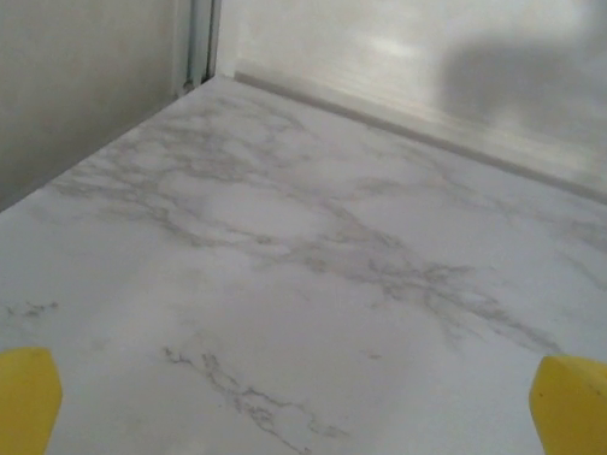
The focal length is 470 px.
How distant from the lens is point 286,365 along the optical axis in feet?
0.790

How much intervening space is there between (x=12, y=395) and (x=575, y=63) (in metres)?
0.485

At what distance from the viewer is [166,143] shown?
0.383m

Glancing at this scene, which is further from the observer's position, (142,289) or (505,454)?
(142,289)

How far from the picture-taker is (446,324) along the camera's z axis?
286mm

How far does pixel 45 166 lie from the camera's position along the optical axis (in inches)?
14.55

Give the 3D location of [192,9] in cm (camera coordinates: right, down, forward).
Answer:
(-11.8, -23.1, 49.3)

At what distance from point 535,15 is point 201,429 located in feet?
1.394

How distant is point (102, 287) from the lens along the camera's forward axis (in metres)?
0.256

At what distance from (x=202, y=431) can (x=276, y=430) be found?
0.033 meters

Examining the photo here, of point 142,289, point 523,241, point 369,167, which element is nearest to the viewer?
point 142,289

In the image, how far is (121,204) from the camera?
1.025 feet

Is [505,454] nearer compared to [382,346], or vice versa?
[505,454]

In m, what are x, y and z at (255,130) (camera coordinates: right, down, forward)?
(-0.043, -0.088, 0.428)

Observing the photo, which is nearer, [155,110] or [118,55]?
[118,55]

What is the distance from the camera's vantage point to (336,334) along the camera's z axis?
0.263m

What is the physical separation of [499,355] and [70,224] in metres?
0.270

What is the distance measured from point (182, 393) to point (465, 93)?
394 millimetres

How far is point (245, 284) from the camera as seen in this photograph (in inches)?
10.98

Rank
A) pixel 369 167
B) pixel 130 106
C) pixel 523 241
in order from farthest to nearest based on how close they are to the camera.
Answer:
pixel 130 106, pixel 369 167, pixel 523 241

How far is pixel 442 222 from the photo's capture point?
0.371 m

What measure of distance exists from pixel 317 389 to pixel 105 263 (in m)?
0.140

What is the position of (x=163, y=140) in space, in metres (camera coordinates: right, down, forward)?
(-0.116, -0.072, 0.385)
